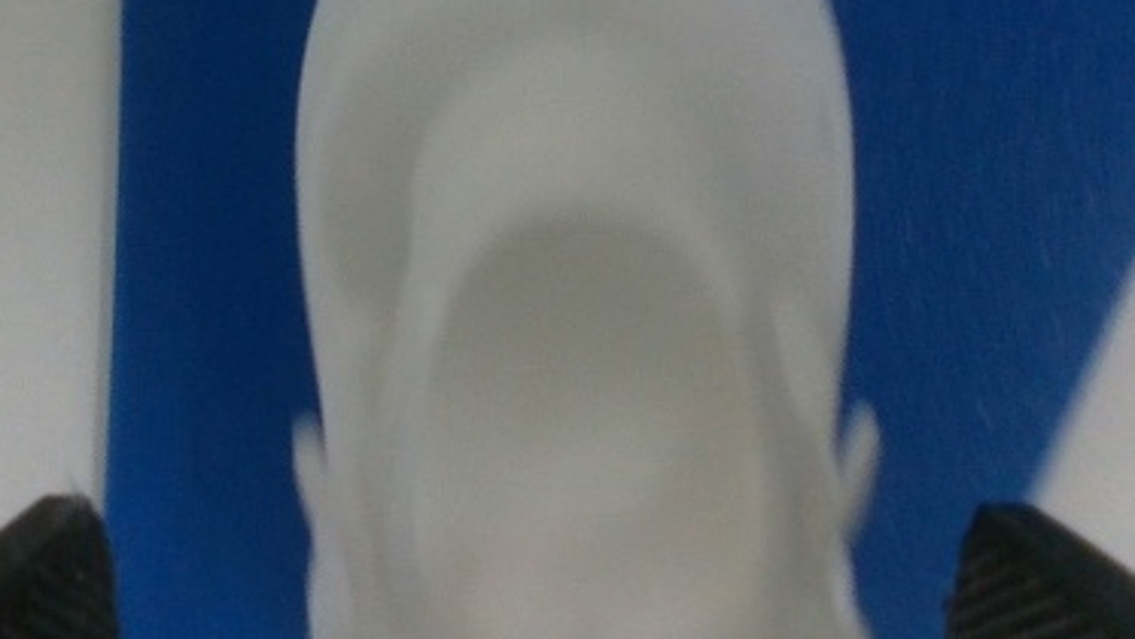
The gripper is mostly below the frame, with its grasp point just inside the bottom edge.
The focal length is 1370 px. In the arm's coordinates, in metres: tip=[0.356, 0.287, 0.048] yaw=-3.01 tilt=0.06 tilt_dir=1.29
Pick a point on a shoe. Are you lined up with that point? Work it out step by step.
Shoe: at (576, 153)
Going straight down, the gripper lands at: (510, 450)
Error right in the image ≈ 0.005 m
Error up in the image ≈ 0.033 m
Image right, in the arm's axes = (cos(yaw), sin(yaw)) = (cos(-3.01), sin(-3.01)) = (-0.991, -0.131)
Image up, in the arm's axes = (-sin(yaw), cos(yaw)) = (0.131, -0.991)
Move = error right * image right + error up * image up = 0.005 * (-0.991, -0.131) + 0.033 * (0.131, -0.991) = (-0.001, -0.033) m
New position = tip + move = (0.356, 0.287) + (-0.001, -0.033) = (0.355, 0.254) m
Length of the move = sqrt((-0.001)^2 + (-0.033)^2) = 0.033 m
Lined up (within 0.02 m)? 0.033 >= 0.02, so no
